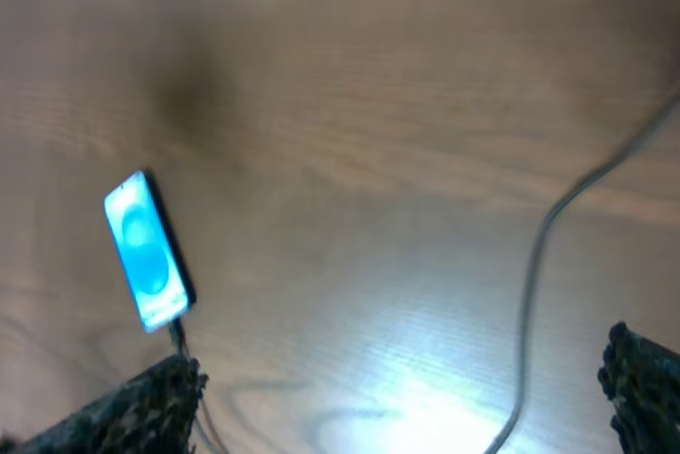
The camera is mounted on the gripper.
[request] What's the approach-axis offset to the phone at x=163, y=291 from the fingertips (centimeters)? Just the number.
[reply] 28
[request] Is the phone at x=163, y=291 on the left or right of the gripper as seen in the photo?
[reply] left
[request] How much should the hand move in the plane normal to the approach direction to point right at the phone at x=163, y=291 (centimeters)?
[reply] left: 23; down: 17
